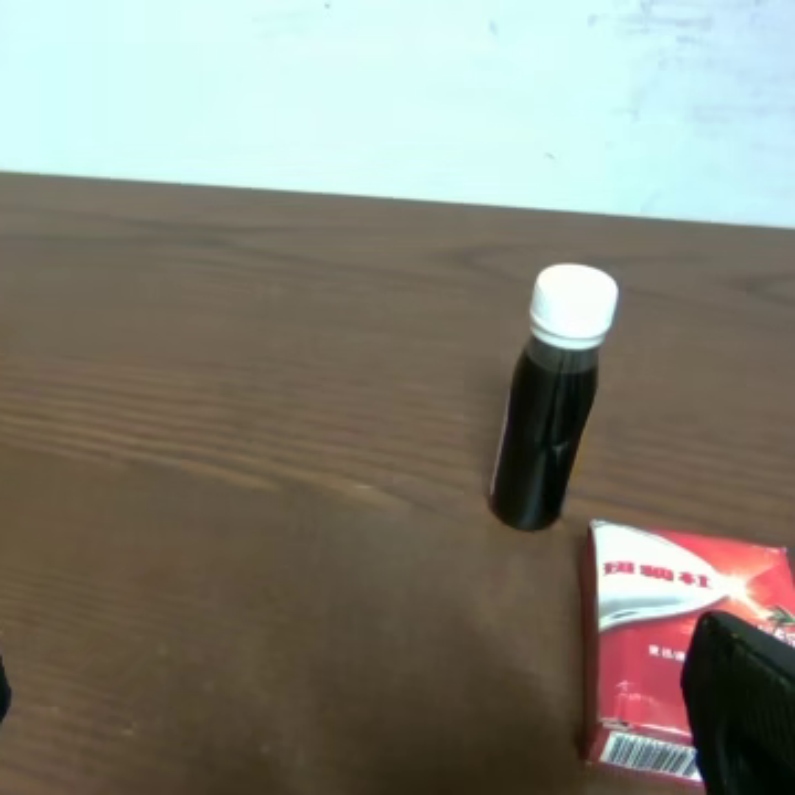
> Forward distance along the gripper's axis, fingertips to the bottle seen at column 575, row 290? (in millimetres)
around 173 mm
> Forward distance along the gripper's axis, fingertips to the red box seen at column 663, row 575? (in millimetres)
around 133 mm
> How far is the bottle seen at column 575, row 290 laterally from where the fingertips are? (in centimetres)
right 8.8 cm
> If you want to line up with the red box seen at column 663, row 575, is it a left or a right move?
right
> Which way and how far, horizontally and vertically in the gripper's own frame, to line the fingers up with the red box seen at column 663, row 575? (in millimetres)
right 121 mm, then down 98 mm
